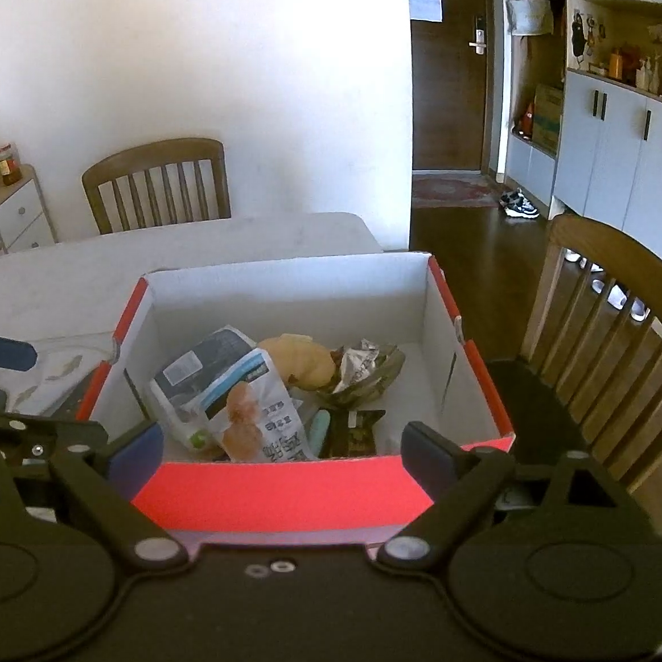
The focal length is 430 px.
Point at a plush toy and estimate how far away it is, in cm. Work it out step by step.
Location: (304, 364)
Endpoints: (284, 334), (321, 387)
Apparent span = √((321 − 284)² + (387 − 334)²) = 65 px
Physical span ≈ 5.4 cm
Distance = focal length × physical span / apparent span = 430 × 5.4 / 65 = 35.7 cm
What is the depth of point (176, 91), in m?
1.12
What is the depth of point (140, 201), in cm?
127.3
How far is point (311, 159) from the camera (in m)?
1.28
